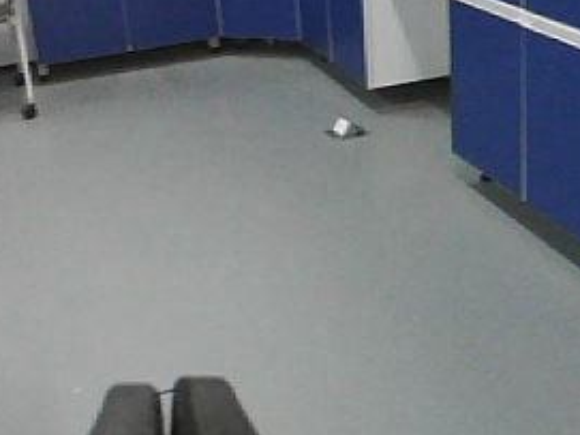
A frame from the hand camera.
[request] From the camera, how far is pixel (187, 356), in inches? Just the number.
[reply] 86.0
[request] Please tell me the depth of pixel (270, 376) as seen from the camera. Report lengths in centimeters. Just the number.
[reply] 210.5
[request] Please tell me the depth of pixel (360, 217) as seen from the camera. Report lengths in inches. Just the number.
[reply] 109.2
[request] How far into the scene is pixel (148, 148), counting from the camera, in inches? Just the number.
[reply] 134.6
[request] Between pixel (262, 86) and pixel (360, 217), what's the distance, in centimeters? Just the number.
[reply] 133.6
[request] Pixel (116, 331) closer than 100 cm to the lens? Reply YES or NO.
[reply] NO
